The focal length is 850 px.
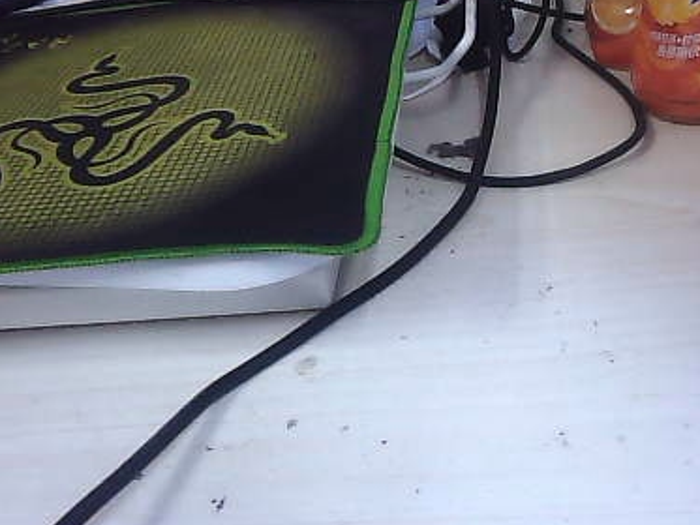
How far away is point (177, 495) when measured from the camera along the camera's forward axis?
28.0 centimetres

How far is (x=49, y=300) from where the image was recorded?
12.83 inches

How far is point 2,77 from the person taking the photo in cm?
43.5

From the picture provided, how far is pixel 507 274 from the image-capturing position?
342mm

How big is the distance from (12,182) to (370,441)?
6.83 inches

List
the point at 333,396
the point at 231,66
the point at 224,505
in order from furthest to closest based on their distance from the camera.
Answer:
the point at 231,66
the point at 333,396
the point at 224,505

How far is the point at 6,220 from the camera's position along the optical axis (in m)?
0.322

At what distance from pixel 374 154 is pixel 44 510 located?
163mm

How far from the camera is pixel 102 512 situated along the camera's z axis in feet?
0.919

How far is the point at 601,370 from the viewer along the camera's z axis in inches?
11.50

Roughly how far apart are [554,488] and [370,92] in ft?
0.581

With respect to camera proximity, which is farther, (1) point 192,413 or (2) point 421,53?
(2) point 421,53

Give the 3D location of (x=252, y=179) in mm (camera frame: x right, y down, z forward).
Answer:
(-35, -30, 315)

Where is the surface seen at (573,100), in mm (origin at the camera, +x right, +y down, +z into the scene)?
(120, -87, 450)

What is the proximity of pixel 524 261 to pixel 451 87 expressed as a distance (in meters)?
0.167

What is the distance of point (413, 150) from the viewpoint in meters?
0.433

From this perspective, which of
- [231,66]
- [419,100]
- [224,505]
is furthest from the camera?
[419,100]

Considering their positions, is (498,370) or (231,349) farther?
(231,349)

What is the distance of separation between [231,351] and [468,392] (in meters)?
0.094

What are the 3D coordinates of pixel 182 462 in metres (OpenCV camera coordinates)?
(-0.055, 0.067, 0.292)

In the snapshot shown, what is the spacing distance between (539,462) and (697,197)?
16.2 centimetres

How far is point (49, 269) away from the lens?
1.015ft

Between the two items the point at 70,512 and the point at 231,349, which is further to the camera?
the point at 231,349
